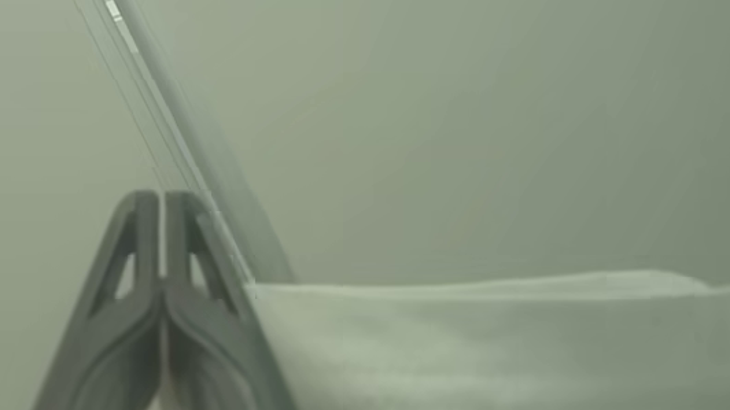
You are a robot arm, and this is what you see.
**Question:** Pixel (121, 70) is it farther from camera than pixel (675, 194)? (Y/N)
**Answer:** N.

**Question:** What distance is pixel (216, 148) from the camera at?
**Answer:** 55.8 centimetres.

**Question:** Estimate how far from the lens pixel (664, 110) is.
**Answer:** 73.0 centimetres.

